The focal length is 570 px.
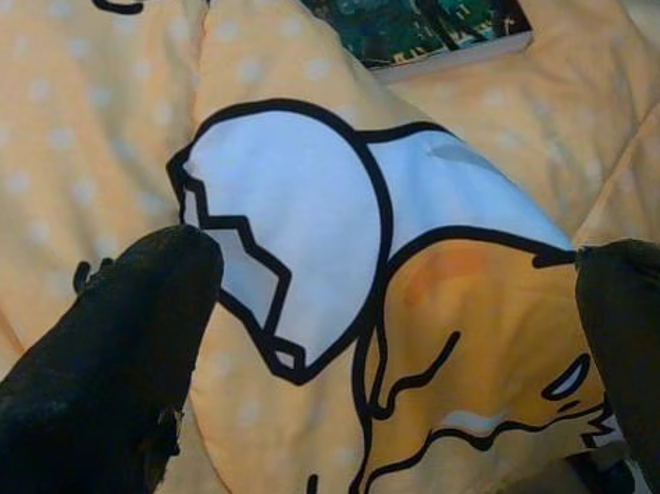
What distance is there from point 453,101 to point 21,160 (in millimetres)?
203

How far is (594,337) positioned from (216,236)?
0.18m

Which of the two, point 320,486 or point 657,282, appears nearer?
point 657,282

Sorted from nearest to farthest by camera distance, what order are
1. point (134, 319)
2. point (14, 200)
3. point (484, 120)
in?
point (134, 319) → point (14, 200) → point (484, 120)

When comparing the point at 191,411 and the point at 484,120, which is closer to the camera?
the point at 191,411

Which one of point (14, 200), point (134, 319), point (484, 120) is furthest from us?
point (484, 120)

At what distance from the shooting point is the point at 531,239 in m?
0.25

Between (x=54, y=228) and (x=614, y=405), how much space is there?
0.22 meters

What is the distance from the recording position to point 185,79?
256mm

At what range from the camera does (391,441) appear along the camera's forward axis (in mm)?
272

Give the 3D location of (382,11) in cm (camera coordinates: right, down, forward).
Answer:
(2.9, -13.0, 30.4)

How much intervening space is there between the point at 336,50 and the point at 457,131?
0.07m

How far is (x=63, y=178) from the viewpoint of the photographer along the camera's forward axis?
24.2 cm

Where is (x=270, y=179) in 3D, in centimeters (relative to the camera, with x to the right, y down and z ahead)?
(-2.6, -2.9, 24.6)

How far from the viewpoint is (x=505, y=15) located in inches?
11.78

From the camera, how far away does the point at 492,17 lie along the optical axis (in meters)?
0.30

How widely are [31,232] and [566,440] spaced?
0.965ft

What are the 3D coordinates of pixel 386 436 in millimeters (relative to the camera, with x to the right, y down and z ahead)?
(27, 90, 270)

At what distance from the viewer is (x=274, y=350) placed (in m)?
0.25

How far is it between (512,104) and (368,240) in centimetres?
11.2

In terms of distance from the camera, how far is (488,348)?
0.26 m

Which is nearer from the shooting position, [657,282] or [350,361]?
[657,282]

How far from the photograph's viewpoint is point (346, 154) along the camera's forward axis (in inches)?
9.72
